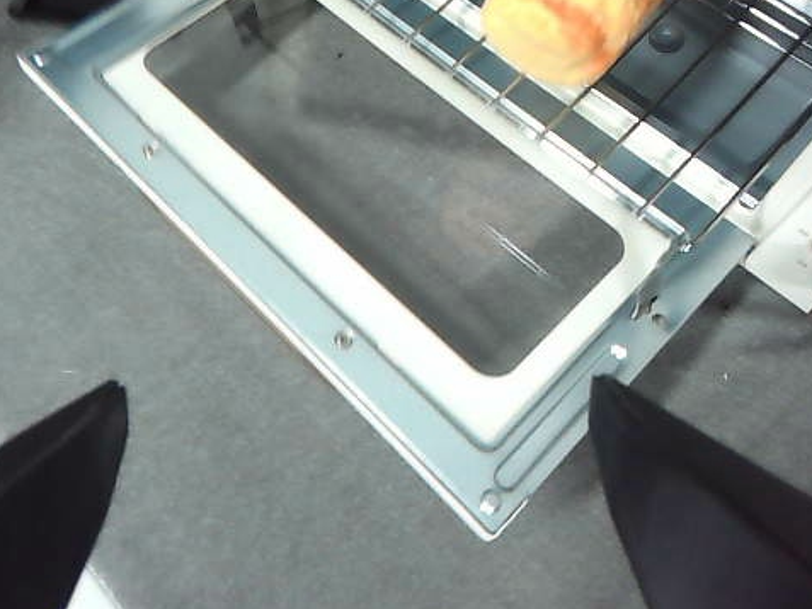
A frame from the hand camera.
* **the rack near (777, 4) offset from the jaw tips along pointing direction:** 275 millimetres
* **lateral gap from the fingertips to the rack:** Right: 199 millimetres
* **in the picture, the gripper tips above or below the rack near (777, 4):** Below
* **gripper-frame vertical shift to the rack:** Up: 35 millimetres
